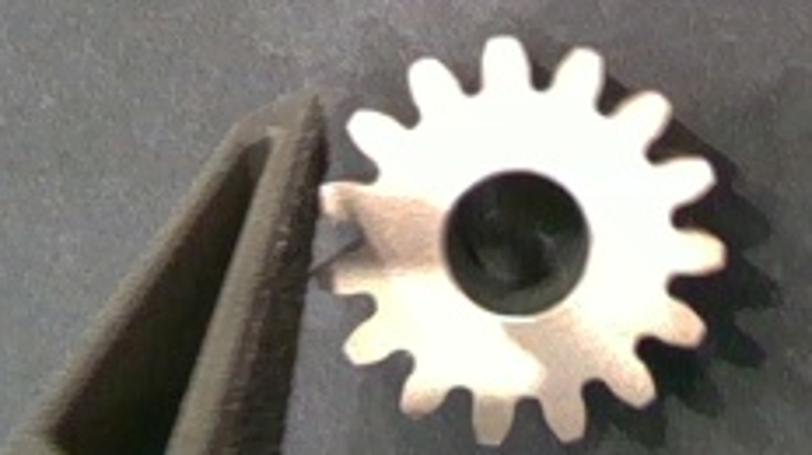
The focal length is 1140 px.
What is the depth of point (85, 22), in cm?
14.0
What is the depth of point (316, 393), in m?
0.143
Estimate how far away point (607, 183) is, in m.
0.114
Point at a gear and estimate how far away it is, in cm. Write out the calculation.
Location: (523, 253)
Opposite edges: (509, 39), (539, 408)
Apparent size = √((539 - 509)² + (408 - 39)²) = 370 px
Actual size ≈ 3.8 cm
Distance = focal length · actual size / apparent size = 1140 · 3.8 / 370 = 11.7 cm
